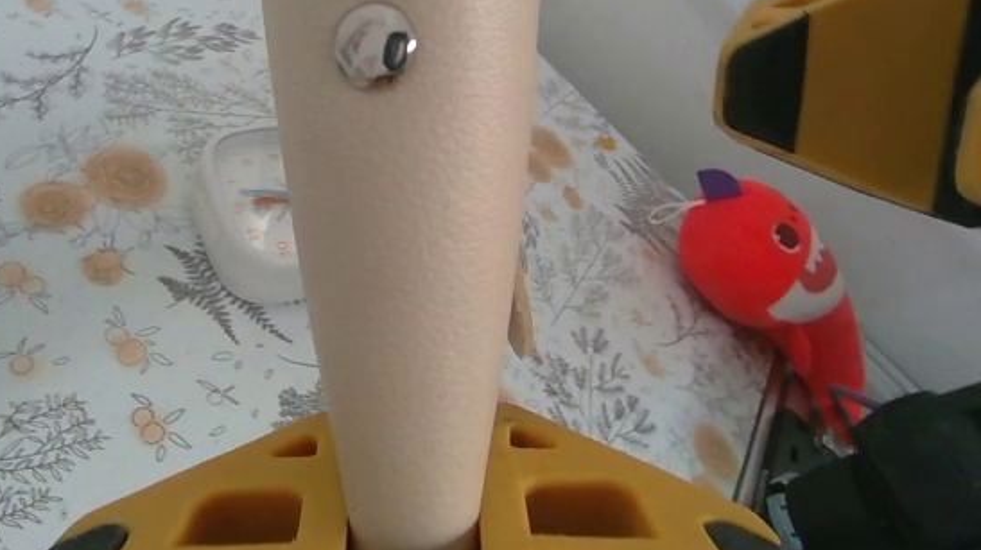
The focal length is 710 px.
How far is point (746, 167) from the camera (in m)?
0.737
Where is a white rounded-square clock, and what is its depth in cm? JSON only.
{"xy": [241, 187], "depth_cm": 36.0}
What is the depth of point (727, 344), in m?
0.558
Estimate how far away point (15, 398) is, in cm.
27.3
